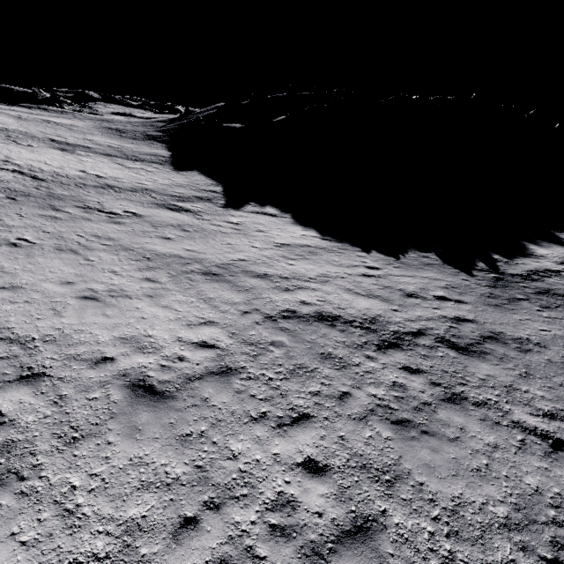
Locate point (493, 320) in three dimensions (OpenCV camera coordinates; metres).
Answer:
(8.00, 1.45, 10.64)

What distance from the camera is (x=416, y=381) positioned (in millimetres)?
7625

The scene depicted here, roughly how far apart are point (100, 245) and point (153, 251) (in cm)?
212

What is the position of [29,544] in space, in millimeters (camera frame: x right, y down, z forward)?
(-3419, 3550, 3818)

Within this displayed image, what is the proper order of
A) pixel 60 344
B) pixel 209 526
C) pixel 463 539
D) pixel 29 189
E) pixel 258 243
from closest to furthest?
pixel 209 526 → pixel 463 539 → pixel 60 344 → pixel 258 243 → pixel 29 189

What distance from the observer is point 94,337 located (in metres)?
7.35

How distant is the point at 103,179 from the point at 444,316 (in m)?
24.6

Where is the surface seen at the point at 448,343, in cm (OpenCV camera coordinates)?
(548, 201, 926)

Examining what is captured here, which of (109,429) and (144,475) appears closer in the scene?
(144,475)

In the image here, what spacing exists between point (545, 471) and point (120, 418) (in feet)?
28.5

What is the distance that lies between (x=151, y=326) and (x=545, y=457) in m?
9.97

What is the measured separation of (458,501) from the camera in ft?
16.9

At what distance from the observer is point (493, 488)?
17.7 ft

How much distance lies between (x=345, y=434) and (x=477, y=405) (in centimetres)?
367

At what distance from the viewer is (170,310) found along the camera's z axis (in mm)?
8961

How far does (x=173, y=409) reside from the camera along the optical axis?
595 centimetres

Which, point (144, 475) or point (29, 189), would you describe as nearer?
point (144, 475)

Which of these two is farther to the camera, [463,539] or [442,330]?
[442,330]

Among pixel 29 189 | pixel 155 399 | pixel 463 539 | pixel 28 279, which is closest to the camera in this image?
pixel 463 539

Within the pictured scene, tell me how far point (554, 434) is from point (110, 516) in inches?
364

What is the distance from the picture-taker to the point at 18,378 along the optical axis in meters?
5.91

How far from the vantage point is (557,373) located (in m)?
8.41

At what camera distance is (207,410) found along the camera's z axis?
607cm
